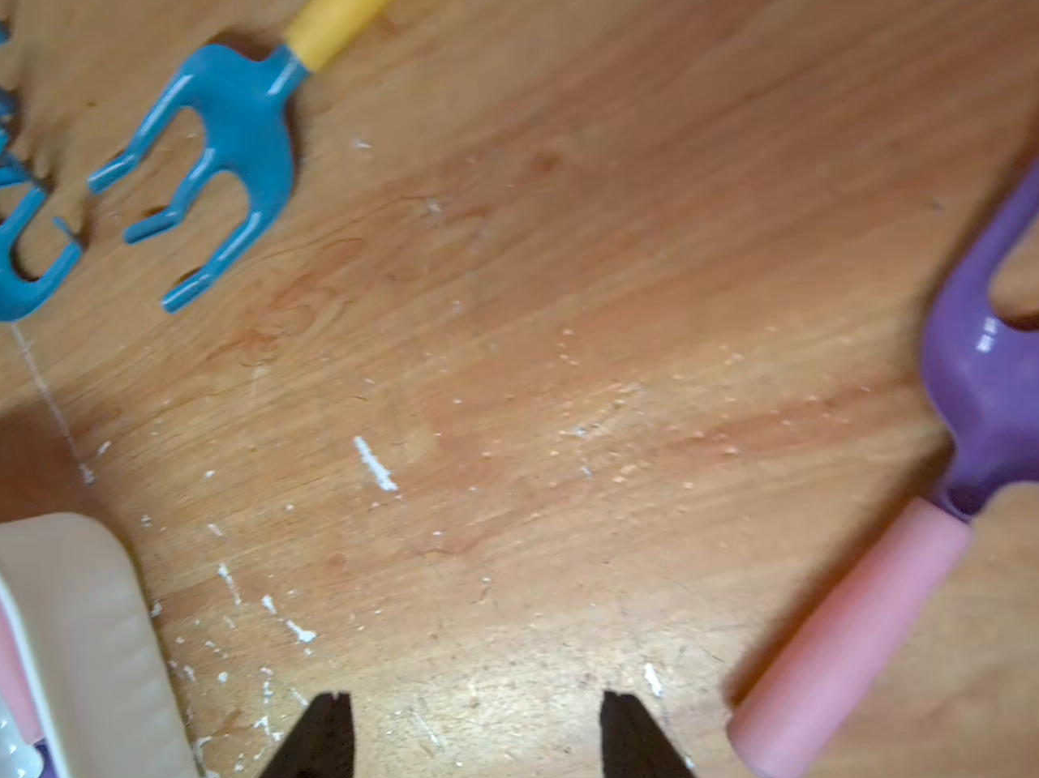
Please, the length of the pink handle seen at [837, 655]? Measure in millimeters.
100 mm.

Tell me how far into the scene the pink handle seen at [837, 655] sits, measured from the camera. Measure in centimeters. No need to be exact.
18 cm.

